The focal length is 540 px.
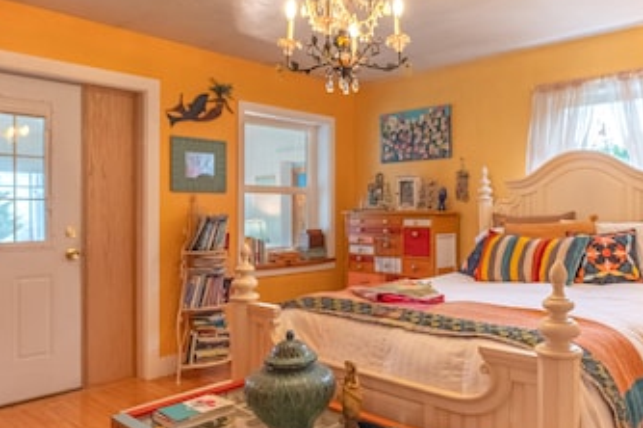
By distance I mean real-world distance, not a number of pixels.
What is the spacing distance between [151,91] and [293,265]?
175 cm

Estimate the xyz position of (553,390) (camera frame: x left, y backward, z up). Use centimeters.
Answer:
(-62, -136, -47)

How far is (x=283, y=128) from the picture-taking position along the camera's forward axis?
488 centimetres

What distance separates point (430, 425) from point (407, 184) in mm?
2997

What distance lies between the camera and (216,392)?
7.10 ft

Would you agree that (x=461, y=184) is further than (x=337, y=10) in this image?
Yes

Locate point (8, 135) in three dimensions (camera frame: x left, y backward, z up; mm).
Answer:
(1845, -3560, 470)

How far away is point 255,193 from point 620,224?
289 cm

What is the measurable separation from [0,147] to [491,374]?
3.23 m

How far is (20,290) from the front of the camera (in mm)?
3594

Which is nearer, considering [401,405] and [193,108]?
[401,405]

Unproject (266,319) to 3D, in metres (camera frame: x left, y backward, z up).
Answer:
(0.21, -2.29, -0.44)

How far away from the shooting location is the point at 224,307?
13.3ft

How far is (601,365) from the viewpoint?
152cm

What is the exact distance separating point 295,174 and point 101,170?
1.65 m

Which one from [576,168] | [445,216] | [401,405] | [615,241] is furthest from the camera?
[445,216]

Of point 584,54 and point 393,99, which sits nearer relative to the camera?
point 584,54

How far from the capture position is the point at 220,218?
4034 millimetres

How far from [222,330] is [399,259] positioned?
143 cm

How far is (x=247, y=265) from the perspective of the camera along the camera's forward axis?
2.41 meters

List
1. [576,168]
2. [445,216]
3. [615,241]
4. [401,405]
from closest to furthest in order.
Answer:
[401,405], [615,241], [576,168], [445,216]

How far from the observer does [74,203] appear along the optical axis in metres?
3.80

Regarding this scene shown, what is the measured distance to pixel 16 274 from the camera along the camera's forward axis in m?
3.58
